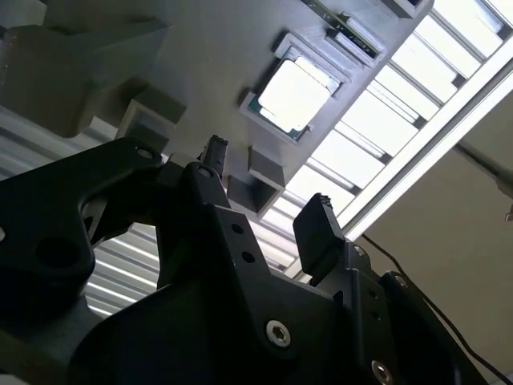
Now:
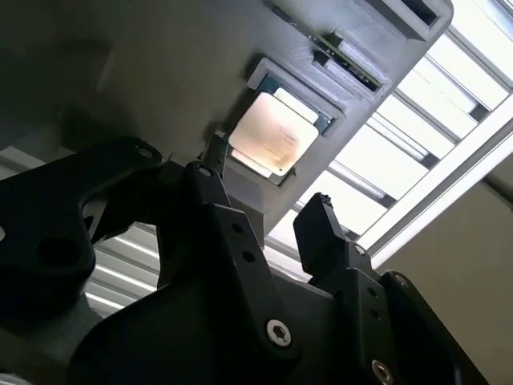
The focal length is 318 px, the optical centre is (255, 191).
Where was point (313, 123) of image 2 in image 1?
[325, 86]
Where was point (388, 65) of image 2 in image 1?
[384, 38]
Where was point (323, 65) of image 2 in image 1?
[334, 38]
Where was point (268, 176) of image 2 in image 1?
[288, 131]
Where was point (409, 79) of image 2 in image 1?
[401, 52]
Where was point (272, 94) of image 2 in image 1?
[294, 61]
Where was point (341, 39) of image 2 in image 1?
[348, 17]
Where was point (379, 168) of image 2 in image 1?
[378, 128]
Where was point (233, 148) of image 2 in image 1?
[262, 107]
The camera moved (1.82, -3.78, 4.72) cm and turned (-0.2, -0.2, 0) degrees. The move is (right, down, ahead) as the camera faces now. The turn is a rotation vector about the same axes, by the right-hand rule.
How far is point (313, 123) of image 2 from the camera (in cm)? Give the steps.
Match in image 1: (325, 86)
Lens distortion: small
Without the rotation = (325, 86) rotated by (0.2, 0.2, 0) degrees = (326, 85)
Shift in y = 85 − 123 = -38 px
Pixels from centre = 85 − 191 = -106 px
Depth = (focal length × move down − pixels from centre × move ahead) / shift = (318 × (-3.78) − (-106) × 4.72) / (-38) = (-1202.04 − (-500.32)) / (-38) = -701.72 / (-38) = 18.5 cm
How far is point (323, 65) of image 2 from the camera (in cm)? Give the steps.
Match in image 1: (334, 38)
Lens distortion: small
Without the rotation = (334, 38) rotated by (0.2, 0.2, 0) degrees = (335, 36)
Shift in y = 36 − 65 = -29 px
Pixels from centre = 36 − 191 = -155 px
Depth = (focal length × move down − pixels from centre × move ahead) / shift = (318 × (-3.78) − (-155) × 4.72) / (-29) = (-1202.04 − (-731.6)) / (-29) = -470.44 / (-29) = 16.2 cm
